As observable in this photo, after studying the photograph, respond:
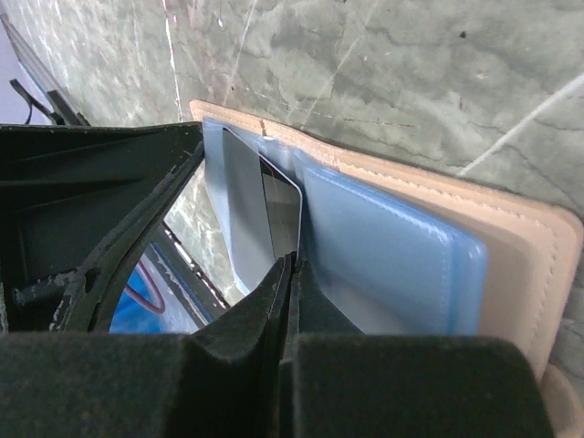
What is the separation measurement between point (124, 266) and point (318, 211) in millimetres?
80

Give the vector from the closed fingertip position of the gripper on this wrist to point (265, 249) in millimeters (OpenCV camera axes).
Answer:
(-12, -5, 24)

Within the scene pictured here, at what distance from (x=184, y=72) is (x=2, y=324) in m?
0.118

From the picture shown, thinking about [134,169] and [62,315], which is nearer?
[62,315]

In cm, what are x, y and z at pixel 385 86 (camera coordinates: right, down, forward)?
(2.2, -3.1, 9.2)

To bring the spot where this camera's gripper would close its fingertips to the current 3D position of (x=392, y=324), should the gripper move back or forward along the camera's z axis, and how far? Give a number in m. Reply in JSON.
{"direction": "back", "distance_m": 0.029}

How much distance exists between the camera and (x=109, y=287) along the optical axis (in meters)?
0.146

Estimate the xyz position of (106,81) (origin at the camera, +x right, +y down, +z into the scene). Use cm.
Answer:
(-13.4, -9.9, 29.0)

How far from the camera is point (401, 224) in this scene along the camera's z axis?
100mm

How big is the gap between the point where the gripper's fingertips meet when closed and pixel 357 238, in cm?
3.8

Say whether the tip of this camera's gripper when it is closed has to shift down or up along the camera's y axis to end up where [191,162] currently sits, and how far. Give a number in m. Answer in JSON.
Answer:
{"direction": "up", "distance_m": 0.042}

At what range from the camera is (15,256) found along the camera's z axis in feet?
0.432

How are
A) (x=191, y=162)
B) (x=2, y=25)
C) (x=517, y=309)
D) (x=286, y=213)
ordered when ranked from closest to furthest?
(x=517, y=309) → (x=286, y=213) → (x=191, y=162) → (x=2, y=25)

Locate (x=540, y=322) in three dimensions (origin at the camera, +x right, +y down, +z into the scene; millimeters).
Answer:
(54, 22, 82)

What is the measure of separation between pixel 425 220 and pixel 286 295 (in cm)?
4.1

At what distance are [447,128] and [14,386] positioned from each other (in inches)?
3.25

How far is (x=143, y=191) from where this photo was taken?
157mm

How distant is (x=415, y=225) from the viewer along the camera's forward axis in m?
0.097

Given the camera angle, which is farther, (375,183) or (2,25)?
(2,25)

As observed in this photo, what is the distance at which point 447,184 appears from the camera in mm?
88

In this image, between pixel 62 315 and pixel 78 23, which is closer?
pixel 62 315

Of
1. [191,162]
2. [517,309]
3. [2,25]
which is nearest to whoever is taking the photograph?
[517,309]

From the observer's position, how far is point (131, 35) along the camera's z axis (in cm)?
20.8

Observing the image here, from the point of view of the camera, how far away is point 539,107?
67mm

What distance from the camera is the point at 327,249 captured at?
13.4 centimetres

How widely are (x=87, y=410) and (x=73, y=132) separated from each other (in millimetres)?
150

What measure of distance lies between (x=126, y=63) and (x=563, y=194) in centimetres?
23.7
